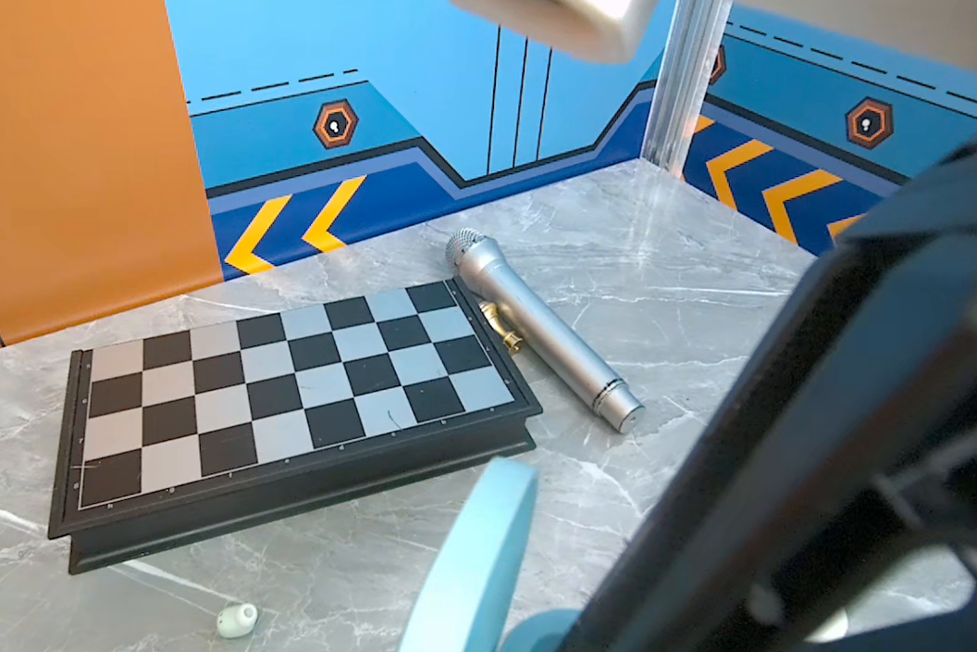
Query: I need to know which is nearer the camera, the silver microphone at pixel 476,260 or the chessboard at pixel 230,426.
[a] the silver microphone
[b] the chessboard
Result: [b]
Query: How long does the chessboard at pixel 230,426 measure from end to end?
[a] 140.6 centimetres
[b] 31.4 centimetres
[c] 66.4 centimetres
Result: [b]
